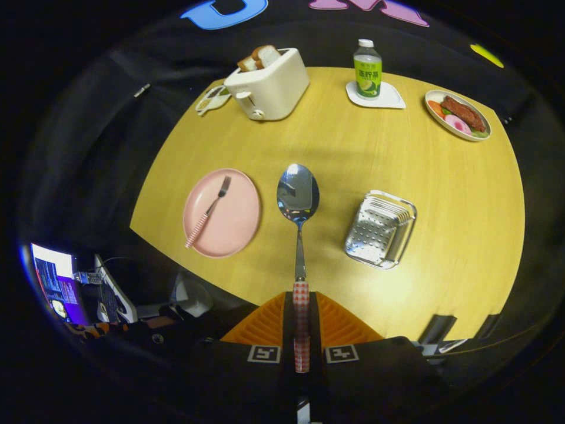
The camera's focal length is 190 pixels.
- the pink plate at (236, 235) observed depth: 37.9 cm
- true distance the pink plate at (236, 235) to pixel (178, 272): 134.6 cm
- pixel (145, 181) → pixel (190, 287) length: 108.0 cm
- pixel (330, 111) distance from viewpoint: 40.1 cm
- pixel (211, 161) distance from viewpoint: 47.9 cm
